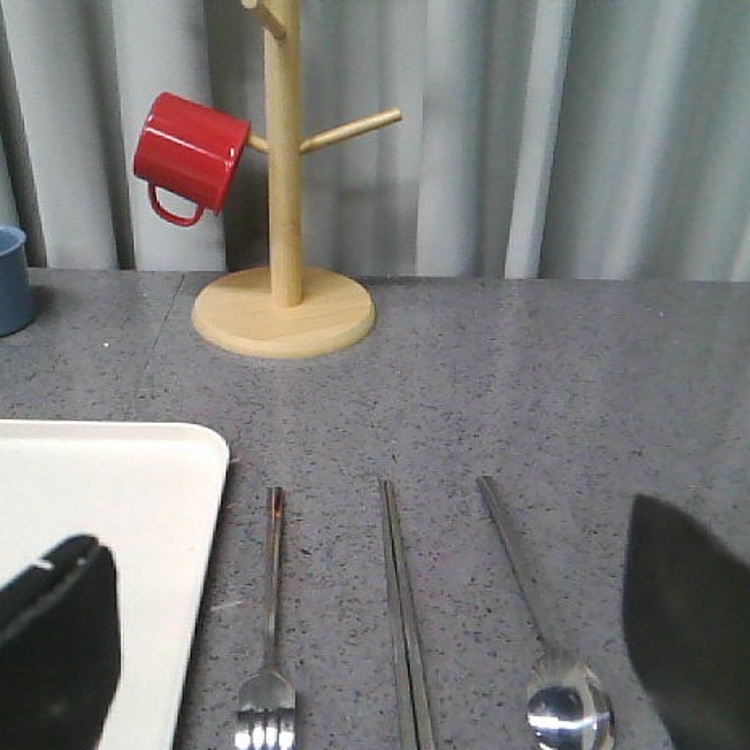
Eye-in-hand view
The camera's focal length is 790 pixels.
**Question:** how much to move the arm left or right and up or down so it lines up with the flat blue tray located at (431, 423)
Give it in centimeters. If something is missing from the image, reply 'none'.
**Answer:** none

**Question:** Does the photo show a fork? Write 1 for yes and 0 for no.
**Answer:** 1

